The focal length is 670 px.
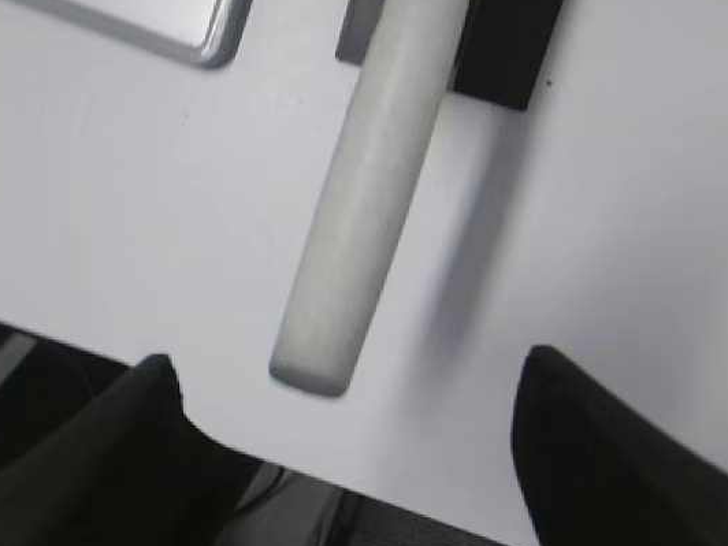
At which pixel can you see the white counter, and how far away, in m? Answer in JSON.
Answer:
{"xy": [95, 195], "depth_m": 0.295}

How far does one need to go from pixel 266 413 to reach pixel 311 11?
0.579ft

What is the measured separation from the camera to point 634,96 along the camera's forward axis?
0.261 meters

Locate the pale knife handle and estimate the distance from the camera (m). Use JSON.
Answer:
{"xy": [375, 181], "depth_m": 0.129}

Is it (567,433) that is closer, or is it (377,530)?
(567,433)

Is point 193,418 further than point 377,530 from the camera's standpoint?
No

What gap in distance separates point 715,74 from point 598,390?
205 millimetres

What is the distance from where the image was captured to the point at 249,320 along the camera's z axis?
0.301m

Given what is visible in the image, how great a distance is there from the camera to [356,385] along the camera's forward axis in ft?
0.993

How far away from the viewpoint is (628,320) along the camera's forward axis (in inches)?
11.10

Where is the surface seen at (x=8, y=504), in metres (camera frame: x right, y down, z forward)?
(-0.039, 0.025, 0.074)

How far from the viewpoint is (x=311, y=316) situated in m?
0.141

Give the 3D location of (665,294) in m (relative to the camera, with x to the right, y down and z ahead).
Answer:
(0.123, 0.009, 0.278)

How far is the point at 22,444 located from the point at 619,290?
18.20 inches

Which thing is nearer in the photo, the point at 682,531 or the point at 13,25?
the point at 682,531

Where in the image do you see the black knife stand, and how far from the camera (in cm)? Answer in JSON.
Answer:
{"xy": [512, 30], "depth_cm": 25.8}

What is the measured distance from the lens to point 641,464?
0.082 metres

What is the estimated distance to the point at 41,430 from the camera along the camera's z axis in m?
0.536

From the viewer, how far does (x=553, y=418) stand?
10.2 centimetres
